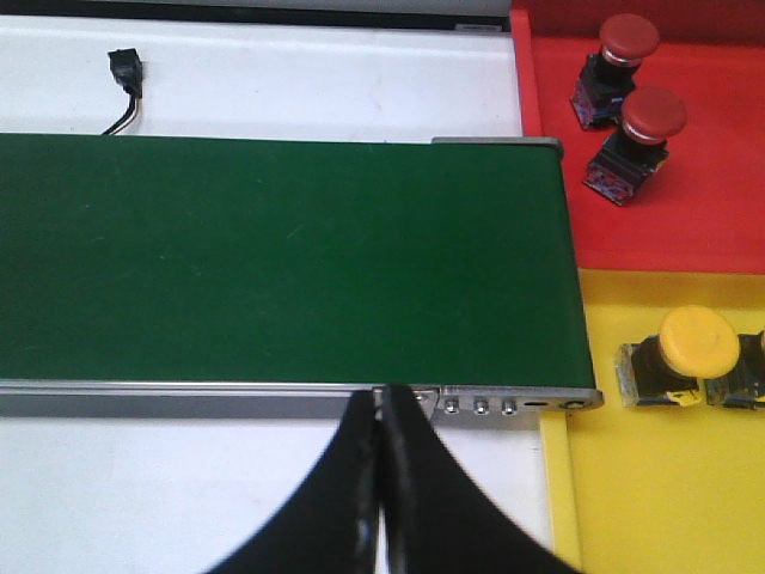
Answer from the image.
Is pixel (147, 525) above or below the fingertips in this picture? Pixel (147, 525) appears below the fingertips in the picture.
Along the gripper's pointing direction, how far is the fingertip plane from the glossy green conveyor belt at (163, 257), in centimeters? 19.9 centimeters in the pointing direction.
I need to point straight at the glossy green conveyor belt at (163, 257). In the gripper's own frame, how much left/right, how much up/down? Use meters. Shift 0.119 meters to the left and 0.032 meters down.
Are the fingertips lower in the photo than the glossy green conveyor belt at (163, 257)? Yes.
